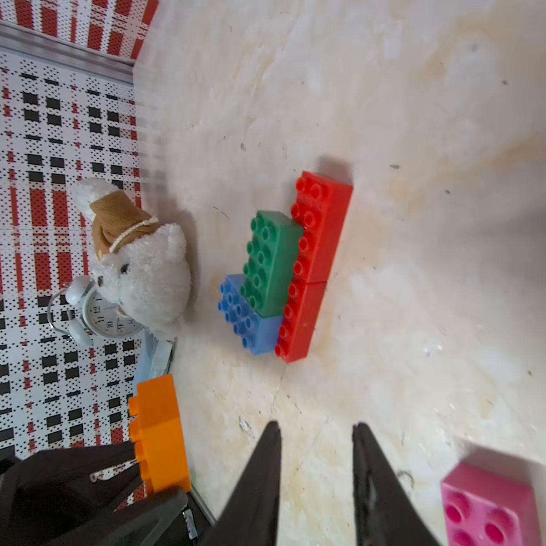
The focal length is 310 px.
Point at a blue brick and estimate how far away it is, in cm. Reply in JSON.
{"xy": [256, 328], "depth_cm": 22.1}
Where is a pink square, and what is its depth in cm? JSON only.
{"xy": [489, 505], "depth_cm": 12.3}
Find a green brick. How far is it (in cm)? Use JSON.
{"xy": [277, 234], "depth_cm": 19.7}
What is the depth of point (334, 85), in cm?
20.4
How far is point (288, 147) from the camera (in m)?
0.246
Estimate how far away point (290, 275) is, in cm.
21.4
